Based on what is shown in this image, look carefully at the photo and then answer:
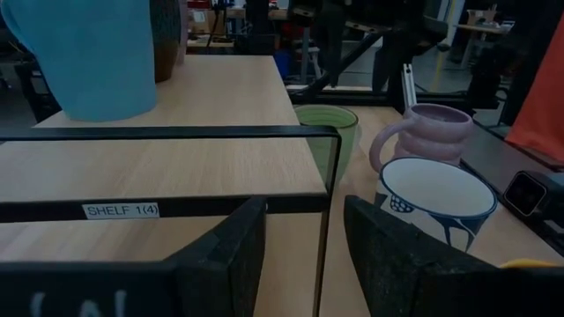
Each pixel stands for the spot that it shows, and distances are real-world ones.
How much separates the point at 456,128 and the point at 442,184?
142 mm

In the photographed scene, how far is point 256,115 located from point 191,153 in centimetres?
7.9

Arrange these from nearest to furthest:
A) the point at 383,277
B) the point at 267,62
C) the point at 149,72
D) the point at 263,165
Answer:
the point at 383,277 < the point at 263,165 < the point at 149,72 < the point at 267,62

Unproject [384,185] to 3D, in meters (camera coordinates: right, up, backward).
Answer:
(0.079, -0.019, -0.225)

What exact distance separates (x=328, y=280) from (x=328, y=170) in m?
0.17

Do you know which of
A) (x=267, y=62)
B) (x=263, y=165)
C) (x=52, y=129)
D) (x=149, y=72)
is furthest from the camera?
(x=267, y=62)

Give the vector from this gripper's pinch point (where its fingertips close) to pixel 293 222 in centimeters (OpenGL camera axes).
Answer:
(0.2, -5.4, -23.3)

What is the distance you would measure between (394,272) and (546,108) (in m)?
3.01

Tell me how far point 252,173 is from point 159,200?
0.05 m

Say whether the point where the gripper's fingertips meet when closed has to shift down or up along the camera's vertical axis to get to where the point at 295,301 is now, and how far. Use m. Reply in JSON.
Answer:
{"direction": "down", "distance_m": 0.106}

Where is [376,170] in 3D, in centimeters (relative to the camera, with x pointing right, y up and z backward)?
(13.0, -1.3, -39.9)

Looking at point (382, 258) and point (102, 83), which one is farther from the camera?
point (102, 83)

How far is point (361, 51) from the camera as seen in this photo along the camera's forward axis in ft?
2.18

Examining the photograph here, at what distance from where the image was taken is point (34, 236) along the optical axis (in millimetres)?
303

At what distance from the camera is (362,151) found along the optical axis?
514 mm

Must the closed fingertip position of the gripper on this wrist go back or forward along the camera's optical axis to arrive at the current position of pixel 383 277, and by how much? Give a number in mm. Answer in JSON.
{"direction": "back", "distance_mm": 34}

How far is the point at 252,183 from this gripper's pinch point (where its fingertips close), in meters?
0.05

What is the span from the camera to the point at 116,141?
179 millimetres

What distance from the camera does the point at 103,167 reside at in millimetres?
153

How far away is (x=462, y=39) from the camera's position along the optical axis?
3.83 metres

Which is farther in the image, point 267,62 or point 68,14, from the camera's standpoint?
point 267,62

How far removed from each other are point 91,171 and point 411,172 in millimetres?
244

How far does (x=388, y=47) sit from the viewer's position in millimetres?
333

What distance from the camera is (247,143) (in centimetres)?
18.9

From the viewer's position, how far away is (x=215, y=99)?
26.5 cm

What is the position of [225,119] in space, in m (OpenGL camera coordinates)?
(-0.046, 0.033, -0.222)
